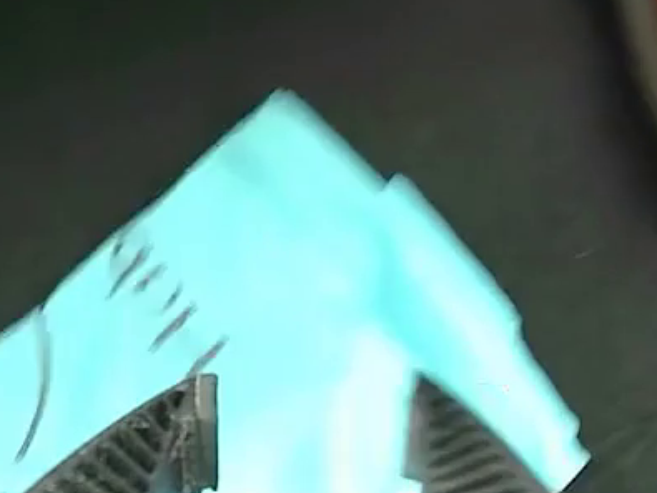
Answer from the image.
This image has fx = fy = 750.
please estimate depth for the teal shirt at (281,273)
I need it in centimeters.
22.6
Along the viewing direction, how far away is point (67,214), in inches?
9.0
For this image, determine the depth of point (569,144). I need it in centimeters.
24.5
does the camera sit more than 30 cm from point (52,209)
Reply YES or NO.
NO.
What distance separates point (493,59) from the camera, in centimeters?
25.0
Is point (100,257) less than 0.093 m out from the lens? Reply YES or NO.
NO.
